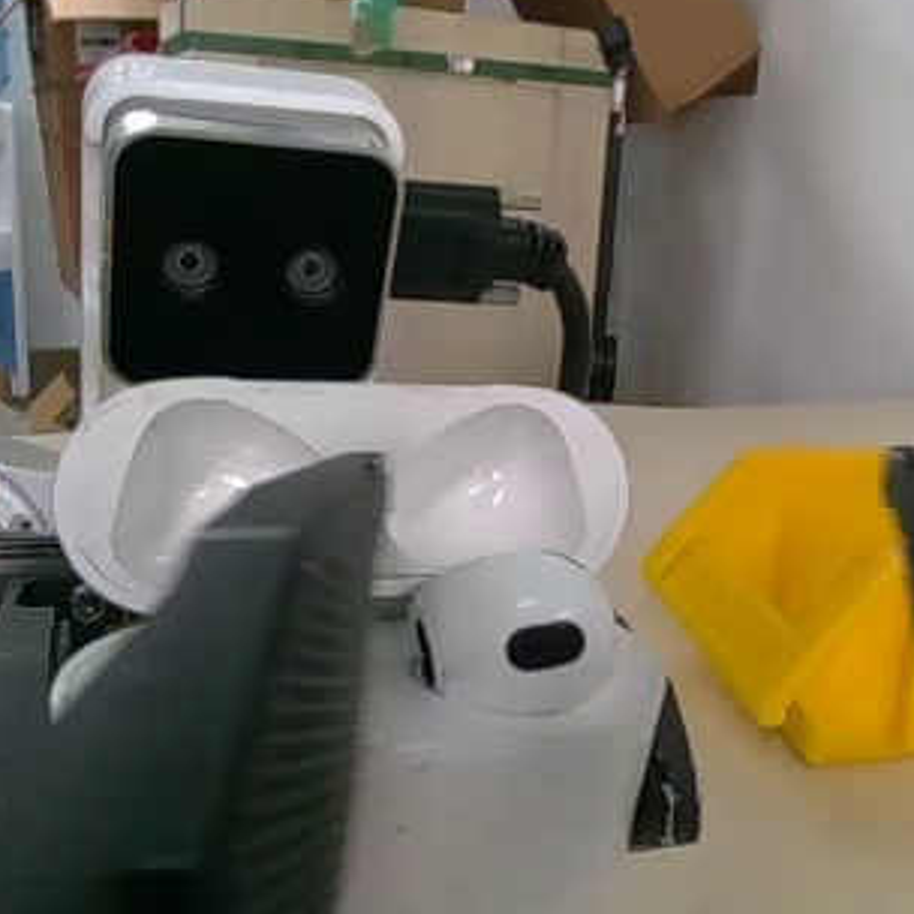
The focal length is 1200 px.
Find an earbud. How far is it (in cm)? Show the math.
Pixel: (512, 629)
Edge pixels: (416, 634), (614, 634)
Span in the image = 614 − 416 = 198 px
True span ≈ 1.8 cm
Distance = focal length × true span ÷ span in the image = 1200 × 1.8 ÷ 198 = 10.9 cm
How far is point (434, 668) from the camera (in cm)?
10.4
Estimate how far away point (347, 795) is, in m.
0.08
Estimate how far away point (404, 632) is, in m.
0.11
